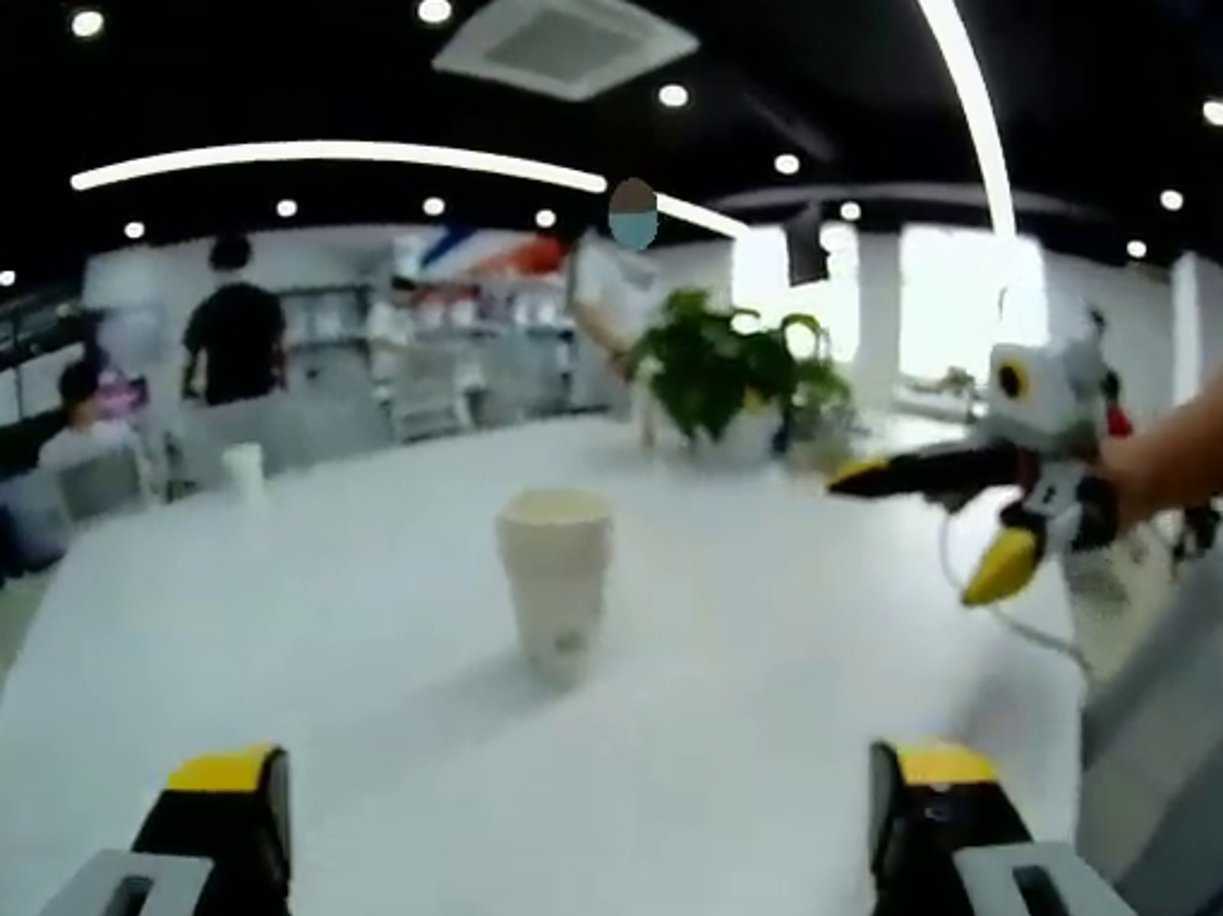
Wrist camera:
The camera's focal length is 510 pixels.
[request] How much jaw opening does the cup at (552, 531) require, in cm? Return JSON.
[reply] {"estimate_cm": 5.4}
[request] What would a ruler say the cup at (552, 531) is, lengthwise, in cm? Return JSON.
[reply] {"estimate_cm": 12.2}
[request] Say the depth of the cup at (552, 531). Answer in cm. Return JSON.
[reply] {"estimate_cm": 27.2}
